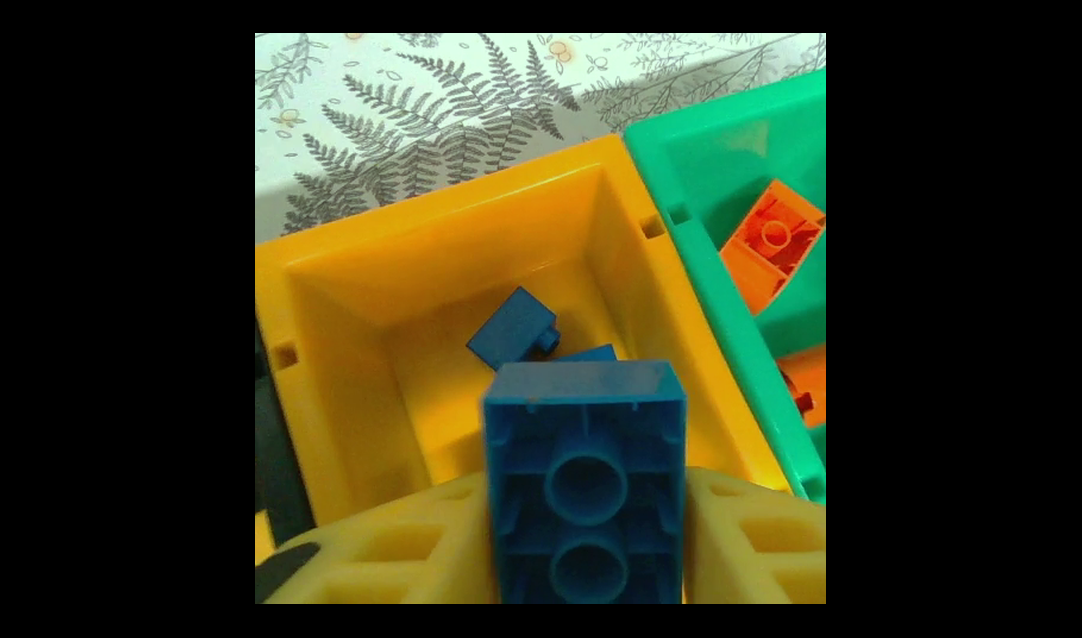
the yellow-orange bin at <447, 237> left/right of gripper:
left
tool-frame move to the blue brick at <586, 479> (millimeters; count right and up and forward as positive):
[-1, 11, -9]
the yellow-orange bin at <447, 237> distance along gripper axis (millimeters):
76
